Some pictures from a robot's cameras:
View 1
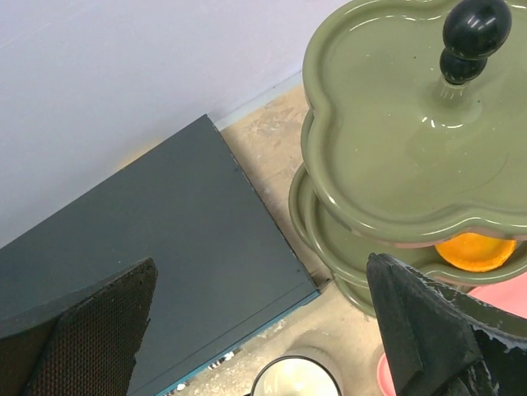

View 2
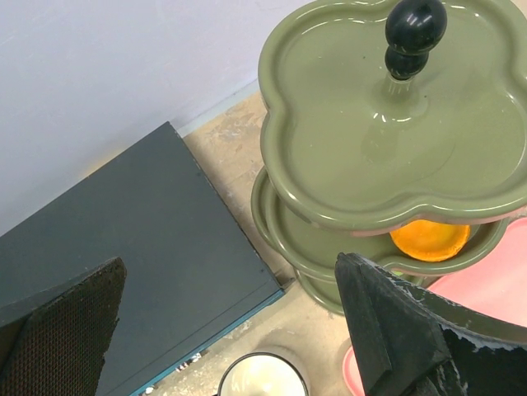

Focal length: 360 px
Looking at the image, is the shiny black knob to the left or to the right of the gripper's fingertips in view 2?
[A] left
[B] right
[B]
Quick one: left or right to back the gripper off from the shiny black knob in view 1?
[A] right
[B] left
[B]
